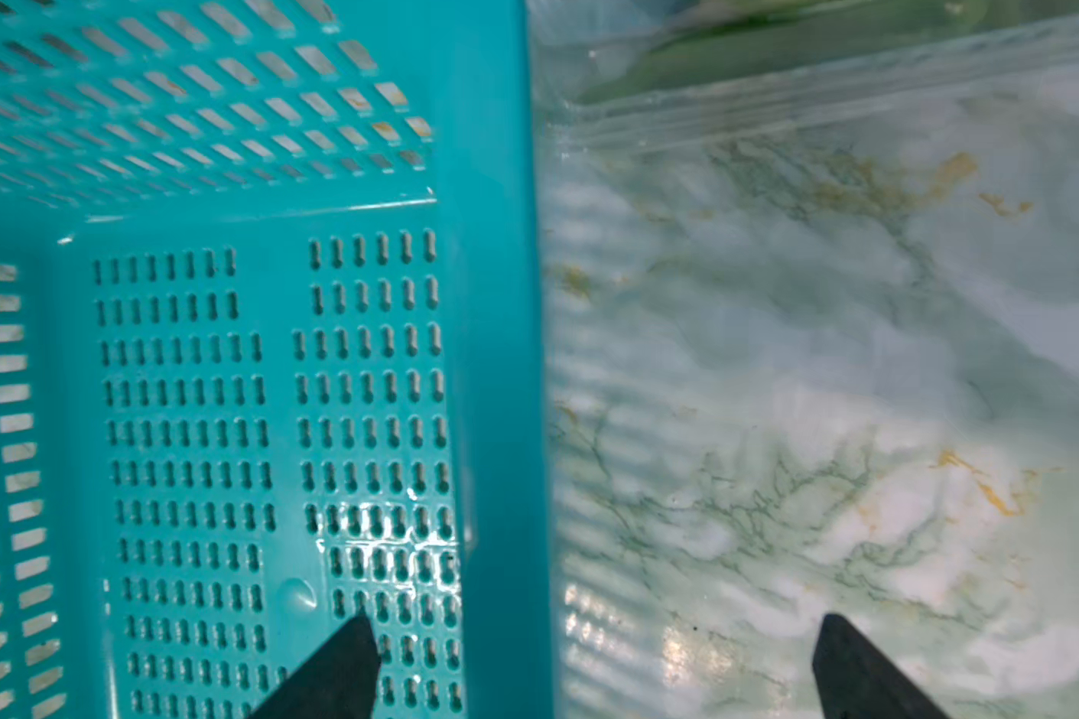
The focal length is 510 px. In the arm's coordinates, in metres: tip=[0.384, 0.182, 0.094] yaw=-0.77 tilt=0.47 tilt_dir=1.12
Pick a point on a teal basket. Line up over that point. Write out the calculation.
Teal basket: pixel (183, 351)
Going straight down, the gripper lands at: (616, 512)
Gap right in the picture ≈ -0.168 m
Gap up in the picture ≈ 0.048 m
Picture right, in the arm's axes = (cos(yaw), sin(yaw)) = (cos(-0.77), sin(-0.77)) = (0.718, -0.696)
Picture up, in the arm's axes = (-sin(yaw), cos(yaw)) = (0.696, 0.718)
Move = gap right · picture right + gap up · picture up = -0.168 · (0.718, -0.696) + 0.048 · (0.696, 0.718) = (-0.087, 0.151) m
Target = tip + move = (0.384, 0.182) + (-0.087, 0.151) = (0.297, 0.333) m
Distance to move = √((-0.087)² + 0.151²) = 0.174 m
Lined up before moving (within 0.02 m)? 0.174 ≥ 0.02, so no
